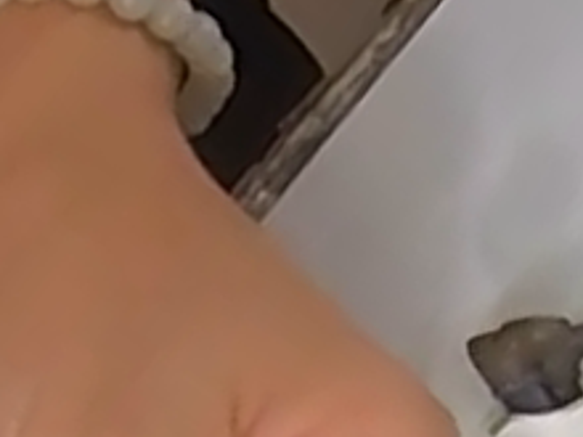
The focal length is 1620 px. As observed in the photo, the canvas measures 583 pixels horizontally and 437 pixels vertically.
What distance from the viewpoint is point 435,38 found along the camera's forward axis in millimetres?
292

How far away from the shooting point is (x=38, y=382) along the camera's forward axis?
219mm

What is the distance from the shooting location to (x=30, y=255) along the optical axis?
0.736 feet

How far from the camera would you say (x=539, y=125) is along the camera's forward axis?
11.15 inches

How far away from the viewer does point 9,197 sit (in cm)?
23.2

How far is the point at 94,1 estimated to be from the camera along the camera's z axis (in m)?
0.256

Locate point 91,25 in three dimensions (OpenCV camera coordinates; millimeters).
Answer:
(-30, -29, 254)

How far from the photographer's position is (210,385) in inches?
8.66

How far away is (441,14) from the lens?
0.292 metres

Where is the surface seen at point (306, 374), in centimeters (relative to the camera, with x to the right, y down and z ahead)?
(0.2, 2.1, 22.4)

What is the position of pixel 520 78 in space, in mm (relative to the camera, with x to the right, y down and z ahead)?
(41, -25, 287)

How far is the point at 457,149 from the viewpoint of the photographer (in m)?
0.283
